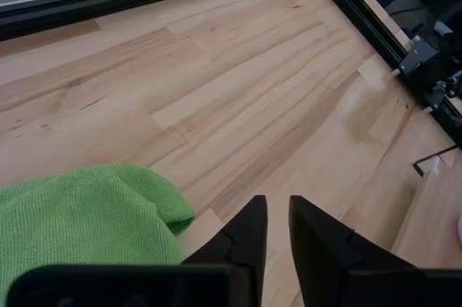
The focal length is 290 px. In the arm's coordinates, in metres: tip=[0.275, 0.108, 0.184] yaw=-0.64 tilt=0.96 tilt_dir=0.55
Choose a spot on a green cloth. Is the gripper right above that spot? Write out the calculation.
Green cloth: at (63, 230)
Where the gripper would land: (163, 277)
Gap right in the picture ≈ -0.084 m
Gap up in the picture ≈ 0.021 m
Picture right, in the arm's axes = (cos(yaw), sin(yaw)) = (cos(-0.64), sin(-0.64)) = (0.802, -0.597)
Picture up, in the arm's axes = (-sin(yaw), cos(yaw)) = (0.597, 0.802)
Move = gap right × picture right + gap up × picture up = -0.084 × (0.802, -0.597) + 0.021 × (0.597, 0.802) = (-0.055, 0.067) m
New position = tip + move = (0.275, 0.108) + (-0.055, 0.067) = (0.220, 0.175) m
Distance to move = √((-0.055)² + 0.067²) = 0.087 m
Lined up (within 0.02 m)? 0.087 ≥ 0.02, so no
